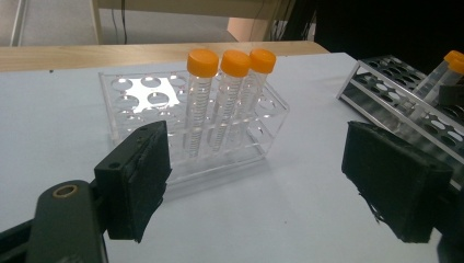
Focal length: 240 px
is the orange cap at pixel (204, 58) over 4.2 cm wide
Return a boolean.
False
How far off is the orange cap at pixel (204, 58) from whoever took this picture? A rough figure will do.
Estimated at 6 in.
